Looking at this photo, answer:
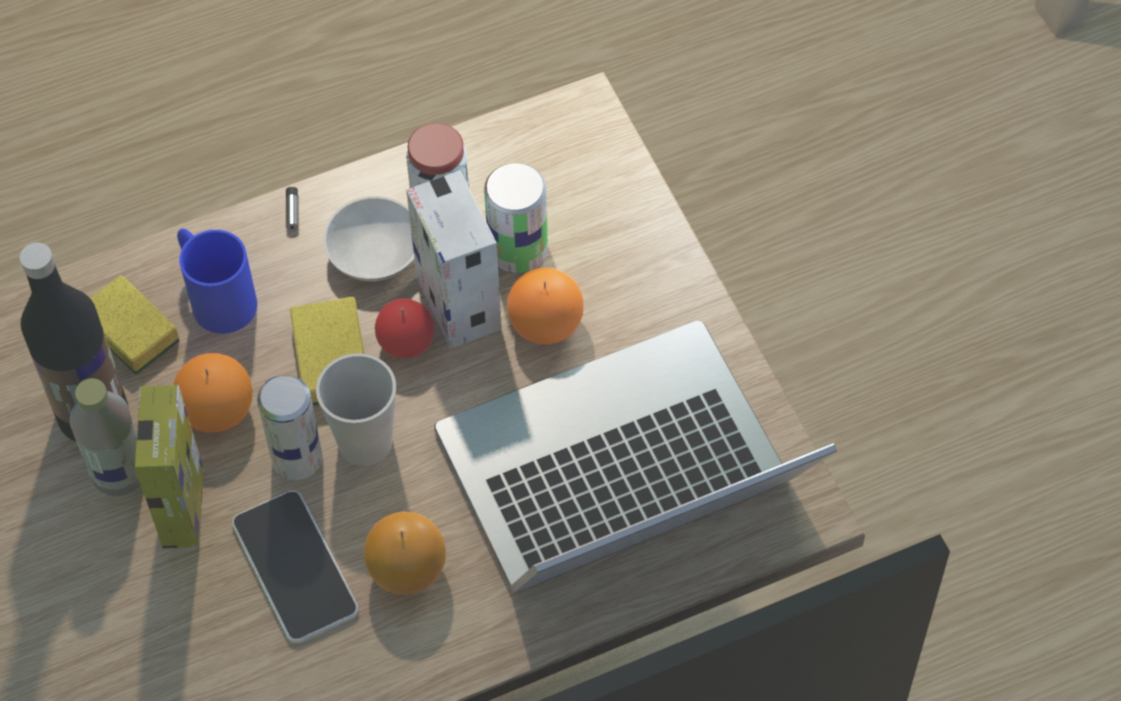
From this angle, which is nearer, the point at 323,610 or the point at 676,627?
the point at 323,610

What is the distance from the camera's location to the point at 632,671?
2.187 metres

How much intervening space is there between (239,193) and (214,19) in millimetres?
326

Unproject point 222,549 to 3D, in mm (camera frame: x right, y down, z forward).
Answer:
(-344, 203, 2444)

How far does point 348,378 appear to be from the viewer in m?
2.455

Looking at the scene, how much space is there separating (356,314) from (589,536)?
35.6 centimetres

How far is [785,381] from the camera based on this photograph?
330.9 centimetres

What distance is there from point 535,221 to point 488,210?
51 mm

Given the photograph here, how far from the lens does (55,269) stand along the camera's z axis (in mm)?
2291

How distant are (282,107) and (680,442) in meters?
1.285

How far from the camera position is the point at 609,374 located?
253.1 cm

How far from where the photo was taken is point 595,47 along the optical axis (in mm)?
3611

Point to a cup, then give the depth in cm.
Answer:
(359,400), 248.8 cm

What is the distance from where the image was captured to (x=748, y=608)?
3.133m

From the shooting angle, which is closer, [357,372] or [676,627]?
[357,372]

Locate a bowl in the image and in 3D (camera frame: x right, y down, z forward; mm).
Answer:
(370,238), at (-209, -123, 2632)

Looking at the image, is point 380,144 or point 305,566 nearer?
point 305,566

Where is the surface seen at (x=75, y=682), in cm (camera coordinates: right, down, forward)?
(-47.9, 32.8, 237.1)

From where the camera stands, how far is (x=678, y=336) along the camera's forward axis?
2554mm
